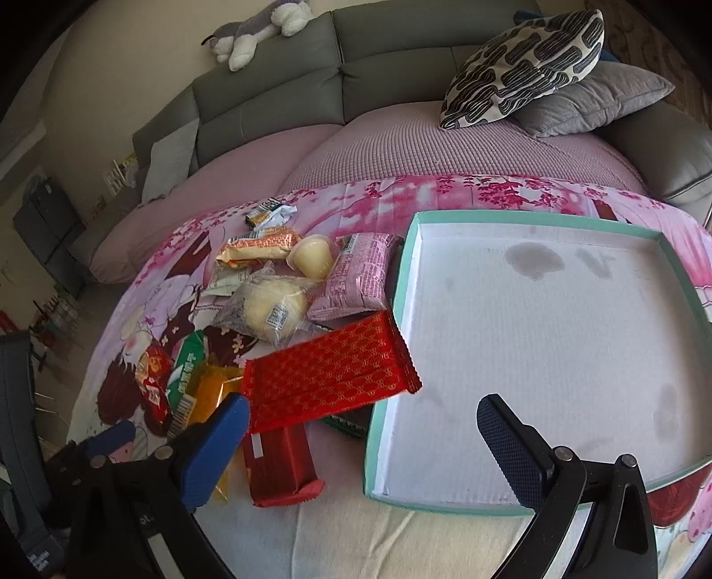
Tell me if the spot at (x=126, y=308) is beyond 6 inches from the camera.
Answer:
yes
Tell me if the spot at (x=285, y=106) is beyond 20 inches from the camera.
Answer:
yes
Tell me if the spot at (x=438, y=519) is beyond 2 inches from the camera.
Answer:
yes
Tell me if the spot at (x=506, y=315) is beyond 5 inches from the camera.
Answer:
yes
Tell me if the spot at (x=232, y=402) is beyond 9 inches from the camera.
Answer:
no
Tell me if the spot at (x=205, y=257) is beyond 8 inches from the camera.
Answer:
yes
